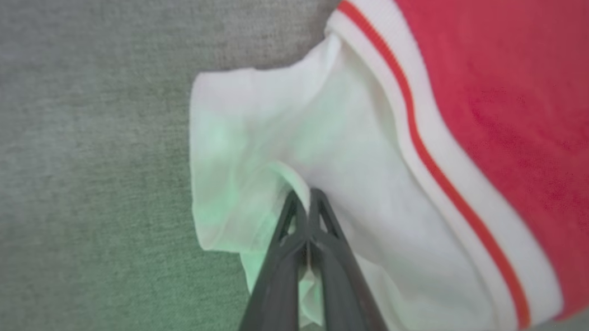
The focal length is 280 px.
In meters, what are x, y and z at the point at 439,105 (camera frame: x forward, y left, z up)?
(0.091, -0.050, 0.021)

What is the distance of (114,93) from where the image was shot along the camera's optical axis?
87mm

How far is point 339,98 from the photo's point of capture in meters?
0.093

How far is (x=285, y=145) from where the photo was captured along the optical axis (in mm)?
94

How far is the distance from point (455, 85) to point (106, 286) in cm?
14.0

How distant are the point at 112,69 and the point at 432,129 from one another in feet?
0.347

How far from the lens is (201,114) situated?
86mm

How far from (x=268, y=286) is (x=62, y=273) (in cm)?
8.1

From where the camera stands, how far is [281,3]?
0.086 m

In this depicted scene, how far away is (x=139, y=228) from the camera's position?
0.095 meters

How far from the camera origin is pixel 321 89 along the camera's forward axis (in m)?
0.091

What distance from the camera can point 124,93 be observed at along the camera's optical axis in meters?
0.087

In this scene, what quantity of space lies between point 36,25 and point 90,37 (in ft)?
0.058

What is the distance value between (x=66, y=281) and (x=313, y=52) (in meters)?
0.115

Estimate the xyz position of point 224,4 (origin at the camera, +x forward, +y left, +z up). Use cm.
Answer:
(8.5, 2.2, 5.1)

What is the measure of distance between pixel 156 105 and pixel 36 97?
1.47 inches

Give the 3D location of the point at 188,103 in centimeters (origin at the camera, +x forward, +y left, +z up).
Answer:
(8.9, 3.4, 2.0)

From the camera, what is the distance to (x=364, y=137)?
9.7cm
